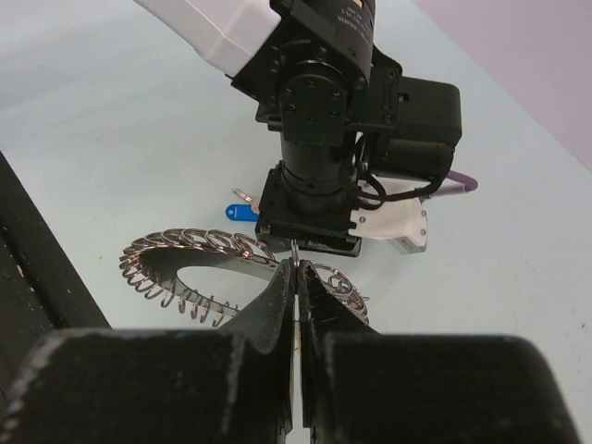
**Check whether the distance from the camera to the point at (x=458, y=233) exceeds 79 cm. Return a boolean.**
False

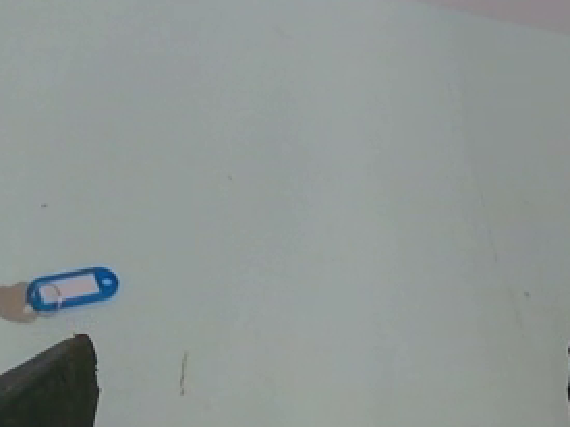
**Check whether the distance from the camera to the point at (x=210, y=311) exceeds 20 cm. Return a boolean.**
True

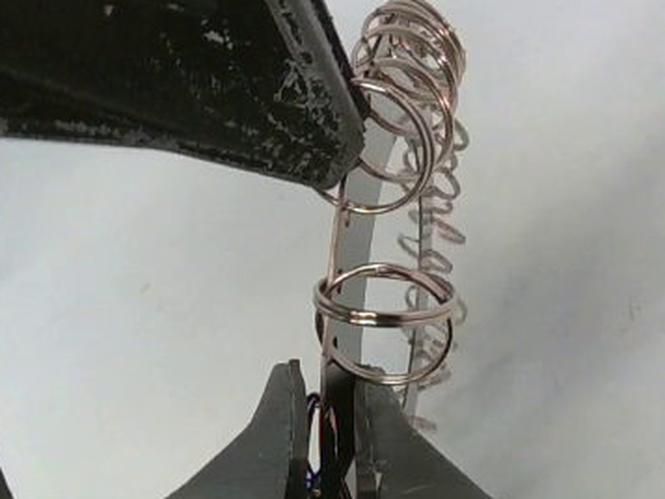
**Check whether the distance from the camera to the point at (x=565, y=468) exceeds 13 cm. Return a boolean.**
True

